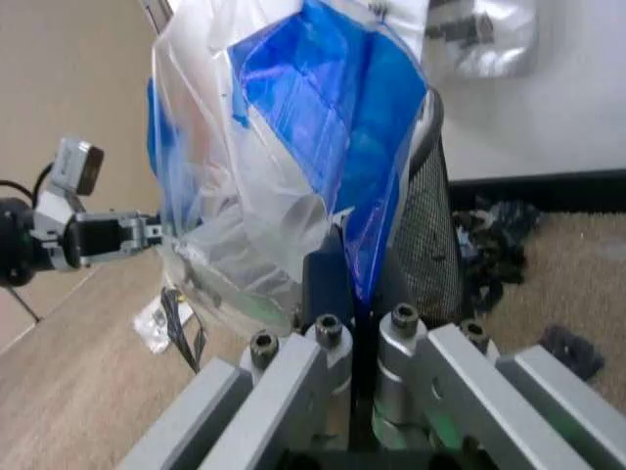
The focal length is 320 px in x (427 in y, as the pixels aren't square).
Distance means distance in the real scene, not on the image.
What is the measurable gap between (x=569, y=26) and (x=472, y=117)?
0.486 ft

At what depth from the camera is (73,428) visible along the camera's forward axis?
0.809 metres

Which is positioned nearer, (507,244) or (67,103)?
(507,244)

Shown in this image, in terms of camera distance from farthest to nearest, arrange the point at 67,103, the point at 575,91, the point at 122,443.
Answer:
the point at 67,103 > the point at 122,443 > the point at 575,91

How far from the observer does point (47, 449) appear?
2.646 ft

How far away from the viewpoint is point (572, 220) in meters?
0.465

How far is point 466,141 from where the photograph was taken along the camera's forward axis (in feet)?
1.770

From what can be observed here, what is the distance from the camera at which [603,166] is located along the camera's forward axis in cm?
42.6

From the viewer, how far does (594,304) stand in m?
0.385

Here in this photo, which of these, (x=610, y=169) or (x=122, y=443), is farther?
(x=122, y=443)

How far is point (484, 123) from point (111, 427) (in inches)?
36.00

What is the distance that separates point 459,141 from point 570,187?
16.8cm

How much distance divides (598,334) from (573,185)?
177mm

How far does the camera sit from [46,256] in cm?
35.0

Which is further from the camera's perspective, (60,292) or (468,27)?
(60,292)

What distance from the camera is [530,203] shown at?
509 millimetres

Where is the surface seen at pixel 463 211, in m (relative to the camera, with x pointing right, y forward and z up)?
(0.294, 0.603, 0.043)

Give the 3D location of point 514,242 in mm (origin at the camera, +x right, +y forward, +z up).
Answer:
(323, 493, -1)

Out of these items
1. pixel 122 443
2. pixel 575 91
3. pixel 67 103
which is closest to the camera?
pixel 575 91

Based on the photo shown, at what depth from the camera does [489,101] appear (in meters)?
0.480

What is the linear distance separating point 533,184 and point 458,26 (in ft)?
0.726

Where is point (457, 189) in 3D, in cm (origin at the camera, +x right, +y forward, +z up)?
(28.0, 59.6, 7.3)

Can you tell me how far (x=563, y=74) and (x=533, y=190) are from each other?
0.463 feet
